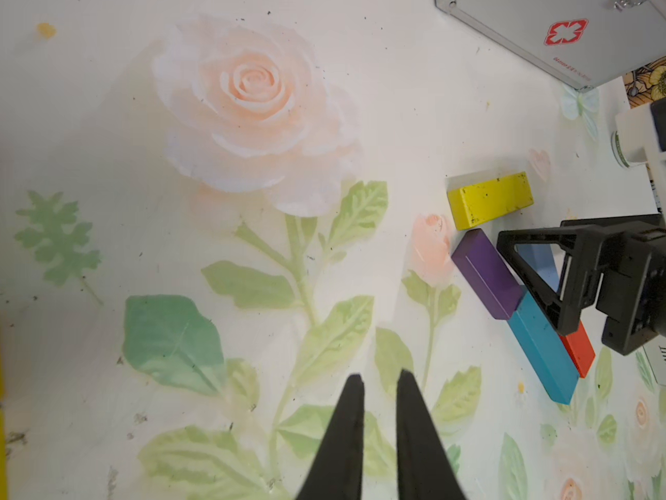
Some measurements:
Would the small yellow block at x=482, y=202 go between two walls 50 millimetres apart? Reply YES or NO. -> YES
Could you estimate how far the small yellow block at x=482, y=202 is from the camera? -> Looks like 269 millimetres.
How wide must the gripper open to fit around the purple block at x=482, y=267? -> I'd say 33 millimetres.
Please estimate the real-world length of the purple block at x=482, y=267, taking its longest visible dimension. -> About 65 millimetres, I think.
